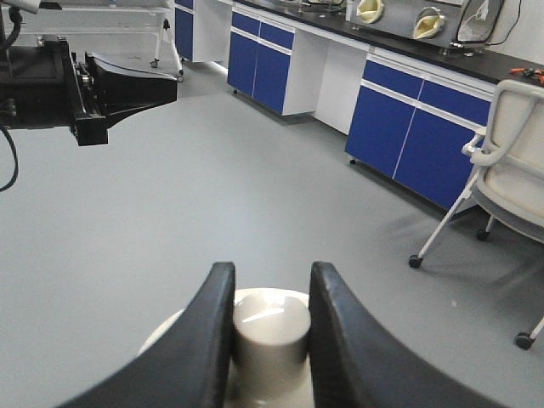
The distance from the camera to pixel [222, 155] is 100 in.
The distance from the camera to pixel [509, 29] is 92 in.
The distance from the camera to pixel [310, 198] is 87 in.
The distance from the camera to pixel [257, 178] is 93 in.
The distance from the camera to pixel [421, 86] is 82 in.
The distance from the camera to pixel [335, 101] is 120 in.
